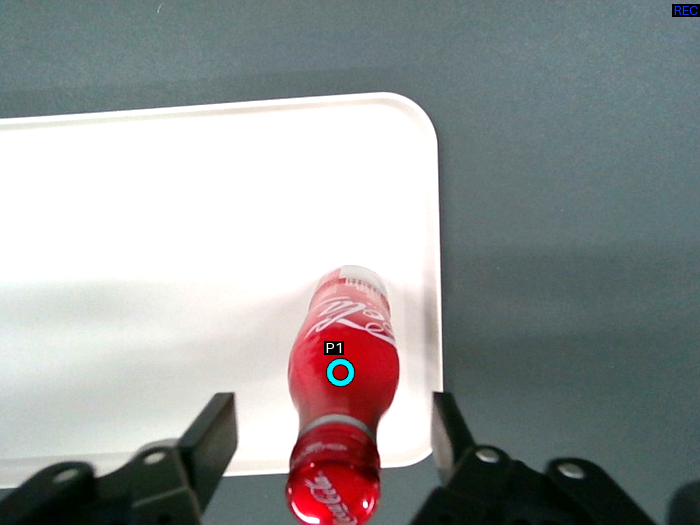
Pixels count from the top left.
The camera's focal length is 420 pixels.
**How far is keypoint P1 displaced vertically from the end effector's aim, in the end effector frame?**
Up: 0.4 inches

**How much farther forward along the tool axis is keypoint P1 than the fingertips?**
0.4 inches

